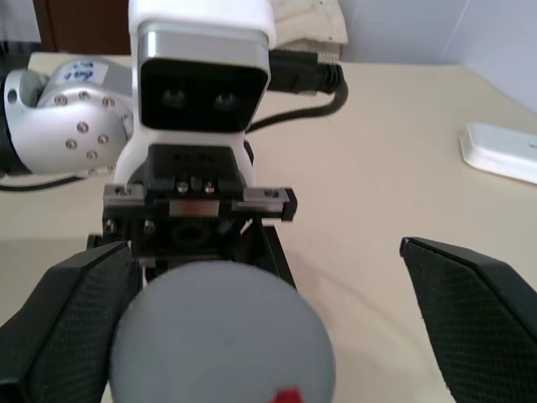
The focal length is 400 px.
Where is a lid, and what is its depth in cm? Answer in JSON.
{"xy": [222, 363], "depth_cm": 7.6}
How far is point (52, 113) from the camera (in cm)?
20.6
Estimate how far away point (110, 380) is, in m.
0.08
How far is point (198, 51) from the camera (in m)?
0.12
